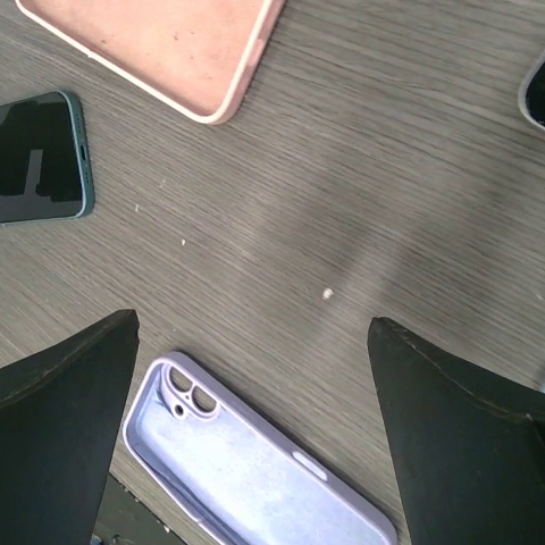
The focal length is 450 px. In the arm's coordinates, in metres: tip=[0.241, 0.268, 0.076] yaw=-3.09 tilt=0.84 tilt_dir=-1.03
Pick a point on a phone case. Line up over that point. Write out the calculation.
Phone case: at (251, 487)
Going straight down, the gripper lands at: (315, 293)
Offset right in the picture ≈ -0.035 m
Offset up in the picture ≈ -0.110 m
Picture right, in the arm's axes = (cos(yaw), sin(yaw)) = (cos(-3.09), sin(-3.09)) = (-0.999, -0.052)
Picture up, in the arm's axes = (-sin(yaw), cos(yaw)) = (0.052, -0.999)
Move = offset right × picture right + offset up × picture up = -0.035 × (-0.999, -0.052) + (-0.110) × (0.052, -0.999) = (0.029, 0.112) m
Target = tip + move = (0.241, 0.268) + (0.029, 0.112) = (0.270, 0.380) m
Length of the move = √(0.029² + 0.112²) = 0.116 m
Lined up to begin with (within 0.02 m)? 0.116 ≥ 0.02, so no
